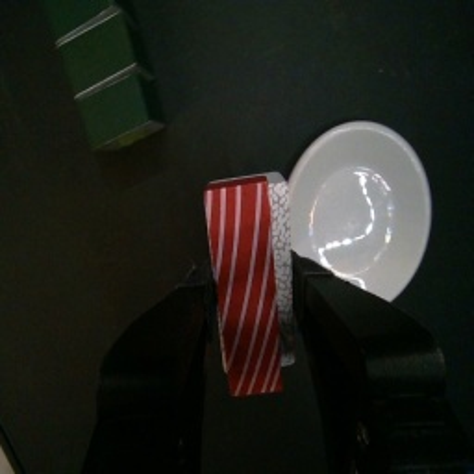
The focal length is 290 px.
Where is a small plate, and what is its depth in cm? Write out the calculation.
Pixel: (361, 200)
Edge pixels: (294, 168), (429, 235)
Size in pixels = sqrt((429 - 294)^2 + (235 - 168)^2) = 151 px
Physical size ≈ 12.2 cm
Depth = focal length * physical size / size in pixels = 290 * 12.2 / 151 = 23.4 cm
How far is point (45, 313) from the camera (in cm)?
26.3
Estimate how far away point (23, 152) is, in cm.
24.9
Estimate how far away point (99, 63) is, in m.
0.200
